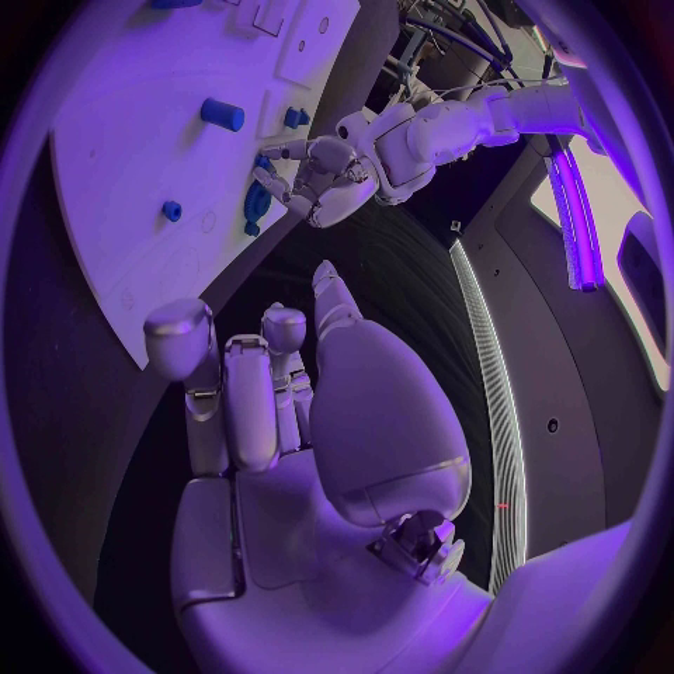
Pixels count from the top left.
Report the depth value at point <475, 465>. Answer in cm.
Approximately 92.8 cm
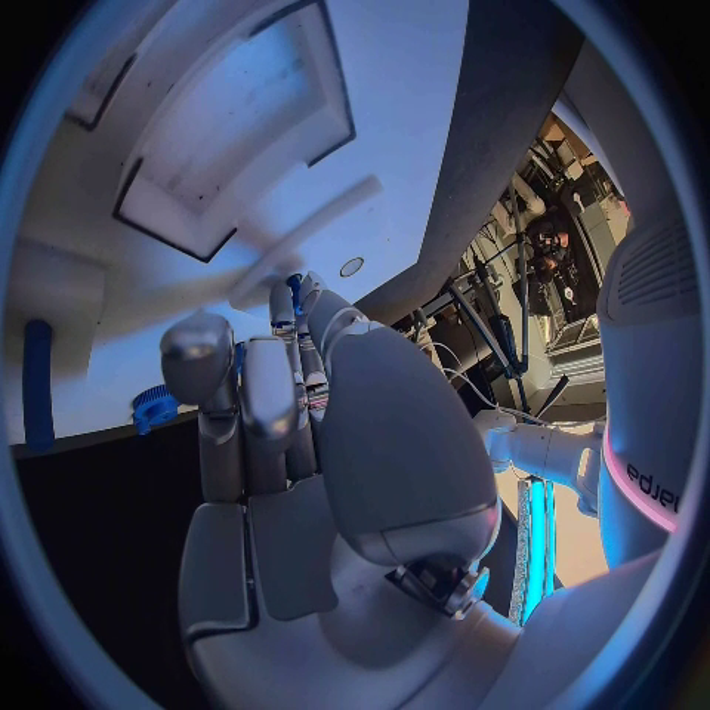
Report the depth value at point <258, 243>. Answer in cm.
Approximately 9.4 cm
